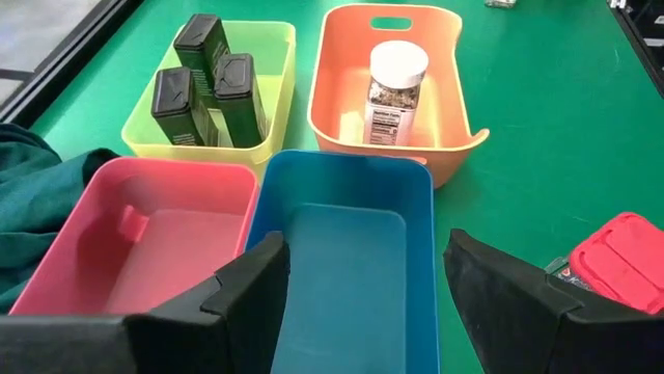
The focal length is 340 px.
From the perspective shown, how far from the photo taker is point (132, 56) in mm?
449

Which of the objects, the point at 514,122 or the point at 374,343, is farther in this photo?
the point at 514,122

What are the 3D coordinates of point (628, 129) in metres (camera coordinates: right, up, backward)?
(0.325, 0.069, -0.369)

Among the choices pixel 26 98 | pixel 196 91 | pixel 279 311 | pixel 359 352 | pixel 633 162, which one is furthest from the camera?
pixel 26 98

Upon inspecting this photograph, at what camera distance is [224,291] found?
0.218 ft

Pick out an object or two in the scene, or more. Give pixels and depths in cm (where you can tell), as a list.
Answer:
- orange bin [455, 114]: 32.2 cm
- yellow-green plastic bin [272, 104]

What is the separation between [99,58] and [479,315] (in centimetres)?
54.9

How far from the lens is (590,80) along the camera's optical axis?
41.6cm

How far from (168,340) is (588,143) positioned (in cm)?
43.7

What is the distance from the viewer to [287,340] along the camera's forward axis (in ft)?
0.817

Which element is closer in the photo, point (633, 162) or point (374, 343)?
point (374, 343)

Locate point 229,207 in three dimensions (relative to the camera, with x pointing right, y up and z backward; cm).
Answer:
(-9.3, -1.4, -29.7)

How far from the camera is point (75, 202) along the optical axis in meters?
0.252

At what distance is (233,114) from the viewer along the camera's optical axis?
0.968 feet

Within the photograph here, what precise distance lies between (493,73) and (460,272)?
1.341ft

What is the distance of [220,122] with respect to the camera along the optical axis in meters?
0.374

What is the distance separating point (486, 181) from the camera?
33.2cm

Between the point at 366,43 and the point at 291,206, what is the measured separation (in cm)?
22.1
